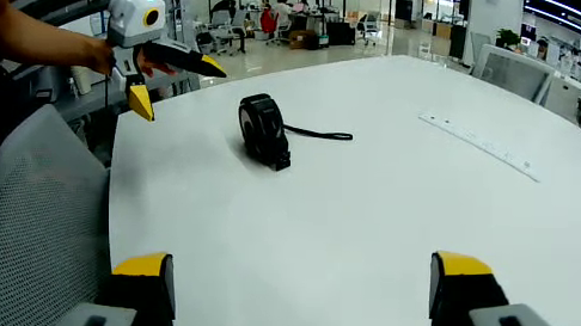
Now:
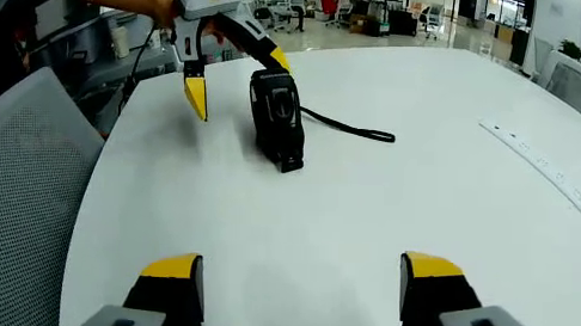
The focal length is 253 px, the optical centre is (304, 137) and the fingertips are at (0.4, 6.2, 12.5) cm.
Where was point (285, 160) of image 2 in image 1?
[277, 161]
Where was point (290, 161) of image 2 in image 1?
[282, 161]
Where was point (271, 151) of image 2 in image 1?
[264, 156]
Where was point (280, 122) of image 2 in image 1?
[271, 134]
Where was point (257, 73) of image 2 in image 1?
[246, 99]
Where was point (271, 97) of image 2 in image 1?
[263, 116]
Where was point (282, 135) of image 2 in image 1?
[271, 144]
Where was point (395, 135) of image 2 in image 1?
[352, 135]
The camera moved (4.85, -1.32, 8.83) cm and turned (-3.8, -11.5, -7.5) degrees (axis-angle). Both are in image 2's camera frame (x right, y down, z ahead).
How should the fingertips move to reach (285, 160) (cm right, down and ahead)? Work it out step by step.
Match in image 1: (277, 161)
Lens distortion: small
With the camera's turn undone = (277, 161) rotated by (3.8, 11.5, 7.5) degrees = (326, 144)
Shift in x = 326 - 285 = 41 px
Pixels from centre = 326 - 304 = 22 px
Depth = (focal length * move right - pixels from centre * move ahead) / shift = (253 * 4.85 - 22 * 8.83) / 41 = (1227.05 - 194.26) / 41 = 1032.79 / 41 = 25.2 cm
Right of the camera = (x - centre x) * depth / focal length = (285 - 304) * 25.2 / 253 = -1.9 cm
Down from the camera = (y - centre y) * depth / focal length = (160 - 137) * 25.2 / 253 = 2.3 cm
Offset = (right, down, depth) - fingertips = (-1.9, 2.3, 25.2) - (0.4, 6.2, 12.5) = (-2.3, -3.9, 12.7) cm
Between the fingers? no
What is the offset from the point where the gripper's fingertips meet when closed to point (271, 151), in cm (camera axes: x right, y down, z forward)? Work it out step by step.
Match in image 1: (264, 156)
Lens distortion: small
With the camera's turn undone = (264, 156) rotated by (3.8, 11.5, 7.5) degrees = (314, 137)
Shift in x = 314 - 271 = 43 px
Pixels from centre = 314 - 304 = 10 px
Depth = (focal length * move right - pixels from centre * move ahead) / shift = (253 * 4.85 - 10 * 8.83) / 43 = (1227.05 - 88.3) / 43 = 1138.75 / 43 = 26.5 cm
Right of the camera = (x - centre x) * depth / focal length = (271 - 304) * 26.5 / 253 = -3.5 cm
Down from the camera = (y - centre y) * depth / focal length = (151 - 137) * 26.5 / 253 = 1.5 cm
Offset = (right, down, depth) - fingertips = (-3.5, 1.5, 26.5) - (0.4, 6.2, 12.5) = (-3.9, -4.7, 14.0) cm
Between the fingers? no
